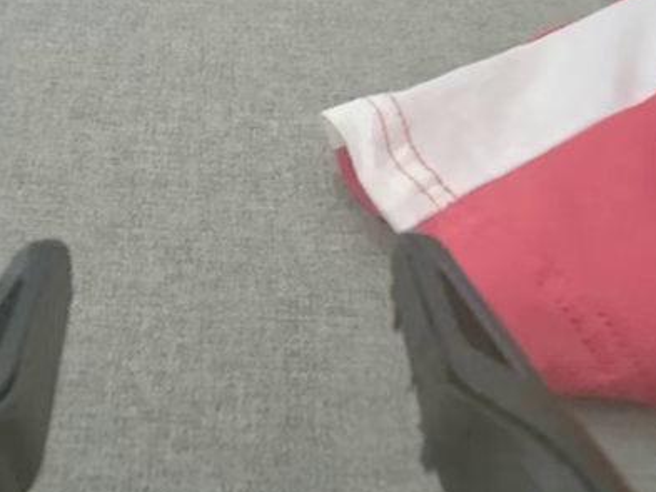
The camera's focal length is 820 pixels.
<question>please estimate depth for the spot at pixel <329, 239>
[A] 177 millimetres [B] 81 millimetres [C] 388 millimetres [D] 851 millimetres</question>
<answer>[A]</answer>
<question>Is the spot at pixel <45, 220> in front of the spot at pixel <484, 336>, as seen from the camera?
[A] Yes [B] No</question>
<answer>[B]</answer>
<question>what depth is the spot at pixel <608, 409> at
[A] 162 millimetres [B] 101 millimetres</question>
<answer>[A]</answer>
